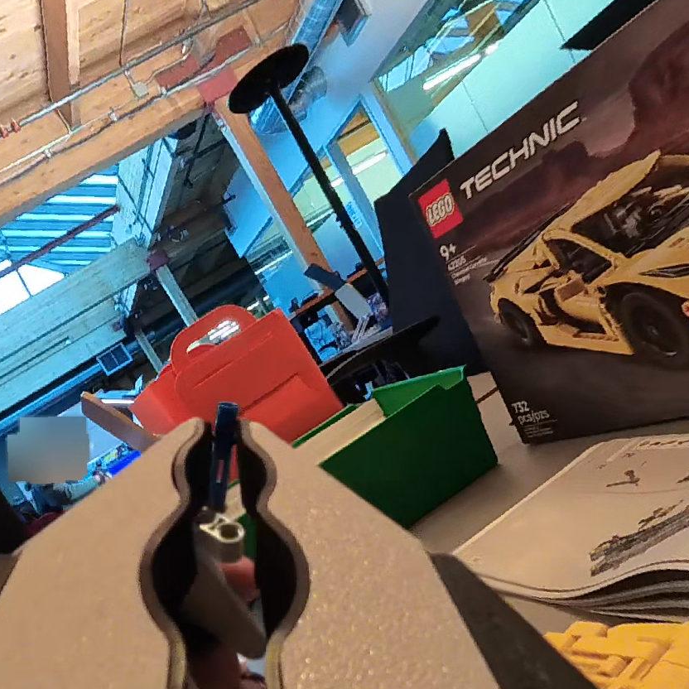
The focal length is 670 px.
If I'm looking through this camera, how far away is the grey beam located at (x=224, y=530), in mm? Approximately 156 mm.
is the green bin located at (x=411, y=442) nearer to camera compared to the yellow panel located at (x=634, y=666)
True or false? False.
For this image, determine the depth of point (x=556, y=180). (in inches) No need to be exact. Approximately 22 in.
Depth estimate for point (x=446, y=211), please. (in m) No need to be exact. Approximately 0.65 m.
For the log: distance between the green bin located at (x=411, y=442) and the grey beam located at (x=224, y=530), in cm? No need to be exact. Approximately 49 cm.
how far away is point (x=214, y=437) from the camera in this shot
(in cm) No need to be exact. Approximately 14 cm.
